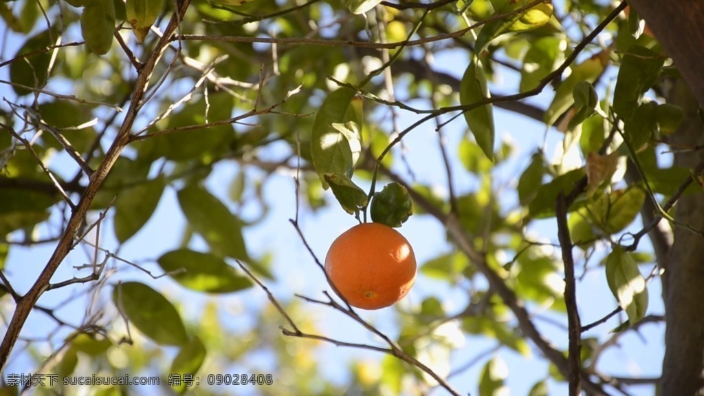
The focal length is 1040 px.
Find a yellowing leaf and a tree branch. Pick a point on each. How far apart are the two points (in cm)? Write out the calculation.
Yellowing leaf: pixel (332, 138), depth ≈ 80.8 cm
Tree branch: pixel (569, 299), depth ≈ 79.3 cm
Offset in the image plane ≈ 21.9 cm
Depth offset = 80.8 − 79.3 = 1.5 cm
Total distance = √(offset in the image plane² + depth offset²) = √(21.9² + 1.5²) = 22.0 cm
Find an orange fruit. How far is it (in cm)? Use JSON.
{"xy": [371, 266], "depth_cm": 76.5}
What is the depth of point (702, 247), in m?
0.910
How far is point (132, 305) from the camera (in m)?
1.005
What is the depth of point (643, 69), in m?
0.792
